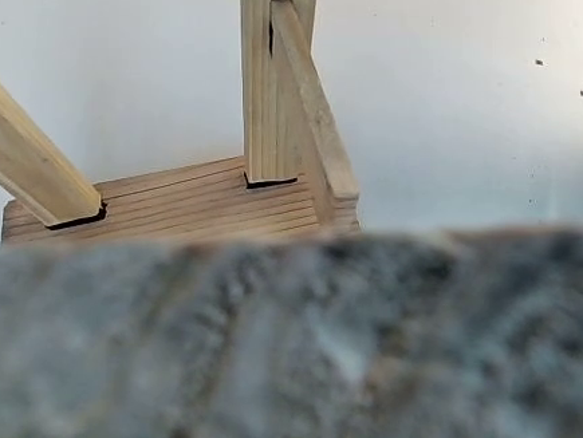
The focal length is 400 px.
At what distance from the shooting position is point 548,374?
0.202 feet

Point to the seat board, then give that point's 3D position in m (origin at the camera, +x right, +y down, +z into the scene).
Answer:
(177, 200), at (-0.074, -0.012, 0.265)

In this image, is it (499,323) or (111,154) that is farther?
(111,154)

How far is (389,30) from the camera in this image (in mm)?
399

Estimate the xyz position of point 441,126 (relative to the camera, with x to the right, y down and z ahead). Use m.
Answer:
(0.122, -0.075, 0.341)

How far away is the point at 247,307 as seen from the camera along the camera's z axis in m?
0.062

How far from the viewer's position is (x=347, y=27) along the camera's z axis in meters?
0.401

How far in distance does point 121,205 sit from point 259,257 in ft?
0.760

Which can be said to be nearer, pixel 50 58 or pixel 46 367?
pixel 46 367

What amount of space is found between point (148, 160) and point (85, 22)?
18.6 cm

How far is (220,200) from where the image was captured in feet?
0.862

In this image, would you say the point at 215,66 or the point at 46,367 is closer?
the point at 46,367

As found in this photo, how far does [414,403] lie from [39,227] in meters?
0.286

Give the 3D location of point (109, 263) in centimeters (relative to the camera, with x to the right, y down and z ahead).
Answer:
(-3.6, 0.9, 7.9)

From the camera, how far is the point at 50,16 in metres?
0.412

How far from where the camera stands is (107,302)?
6.9 cm

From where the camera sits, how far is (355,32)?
39.8 cm

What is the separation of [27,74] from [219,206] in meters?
0.257
